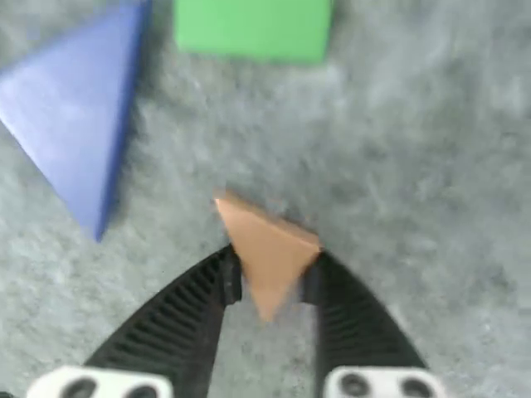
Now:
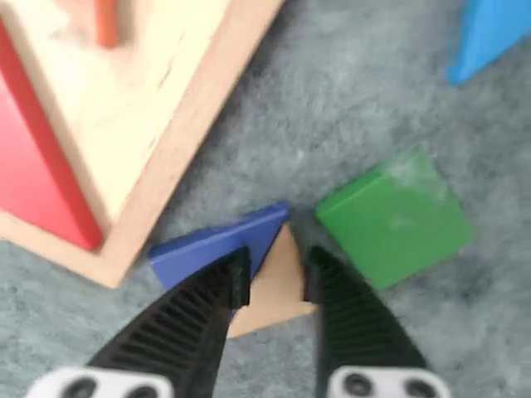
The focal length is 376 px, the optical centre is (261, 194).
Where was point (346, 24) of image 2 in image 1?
out of view
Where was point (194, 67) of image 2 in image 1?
out of view
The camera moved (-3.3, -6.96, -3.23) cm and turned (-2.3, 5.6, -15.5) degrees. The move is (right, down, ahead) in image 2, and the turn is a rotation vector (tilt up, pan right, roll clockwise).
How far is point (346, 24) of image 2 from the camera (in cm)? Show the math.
Same point in image 1: out of view, so can't triangulate
Estimated depth ≈ 9.6 cm
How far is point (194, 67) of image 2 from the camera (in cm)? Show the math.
Same point in image 1: out of view, so can't triangulate
Estimated depth ≈ 9.9 cm
